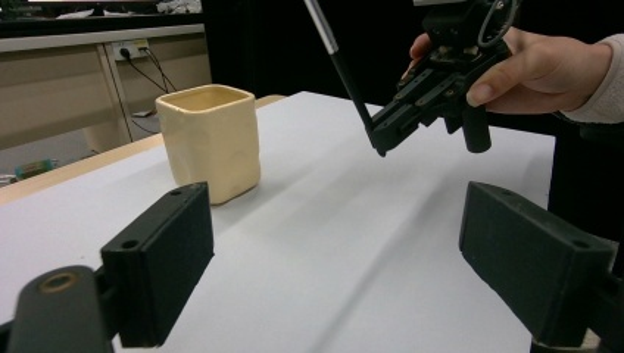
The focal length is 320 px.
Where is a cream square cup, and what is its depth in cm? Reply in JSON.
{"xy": [211, 141], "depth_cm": 31.0}
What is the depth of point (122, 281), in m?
0.064
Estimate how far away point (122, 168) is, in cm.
43.1
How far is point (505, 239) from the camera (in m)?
0.081
